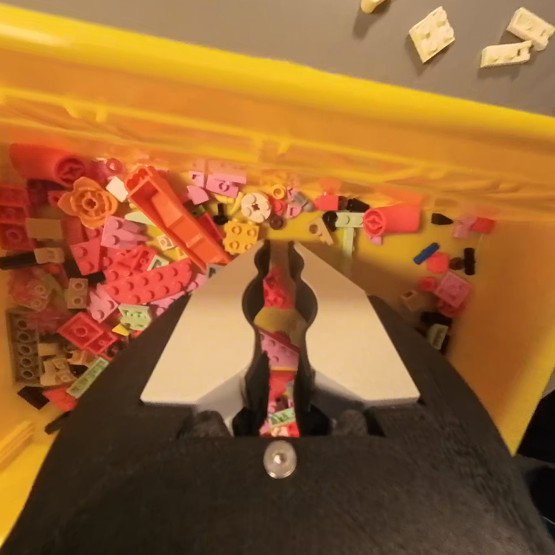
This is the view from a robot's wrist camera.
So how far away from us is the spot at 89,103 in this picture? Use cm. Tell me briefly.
It's about 6.5 cm away.

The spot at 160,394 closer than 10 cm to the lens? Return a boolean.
true

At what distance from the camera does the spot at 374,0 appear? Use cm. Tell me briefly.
12.0 cm from the camera.

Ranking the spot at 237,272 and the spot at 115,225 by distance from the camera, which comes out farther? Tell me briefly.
The spot at 115,225, it's more distant.

